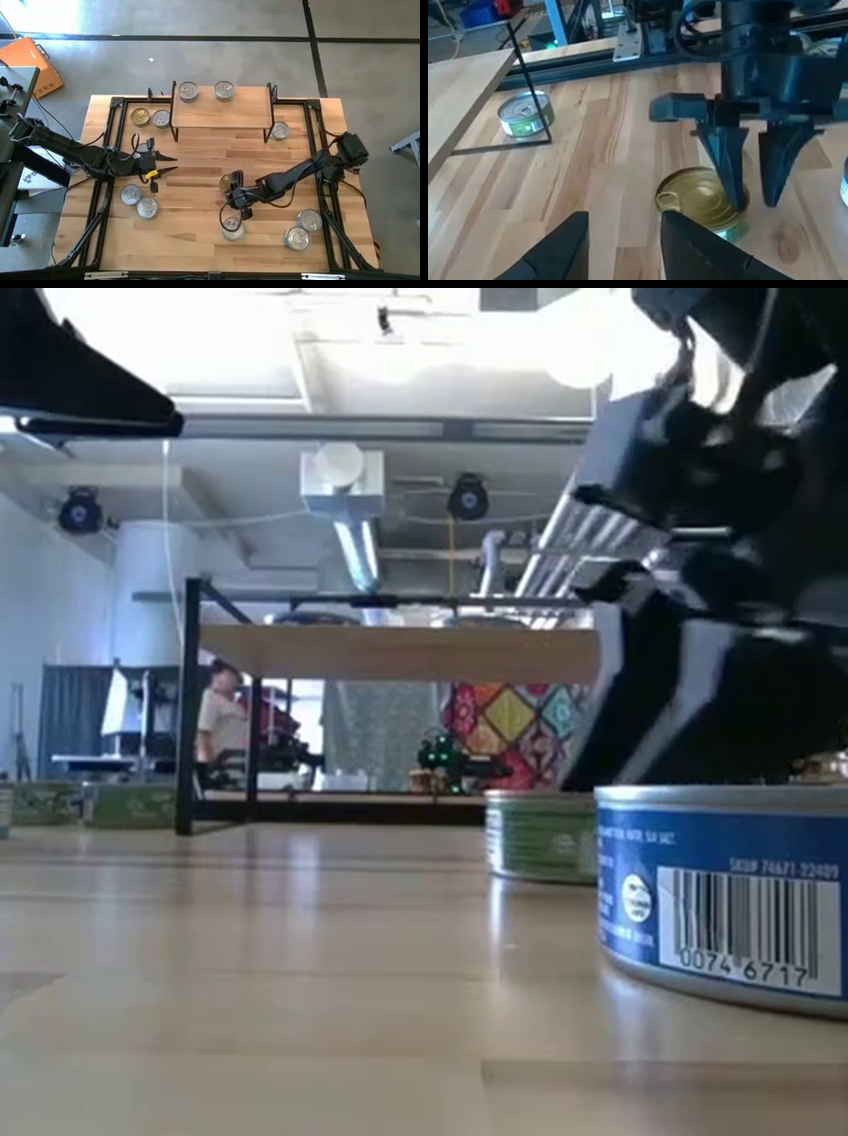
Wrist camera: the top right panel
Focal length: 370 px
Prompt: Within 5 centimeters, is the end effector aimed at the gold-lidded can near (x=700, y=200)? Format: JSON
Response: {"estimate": false}

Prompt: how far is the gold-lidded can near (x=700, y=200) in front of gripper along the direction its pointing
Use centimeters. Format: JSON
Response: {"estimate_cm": 22.5}

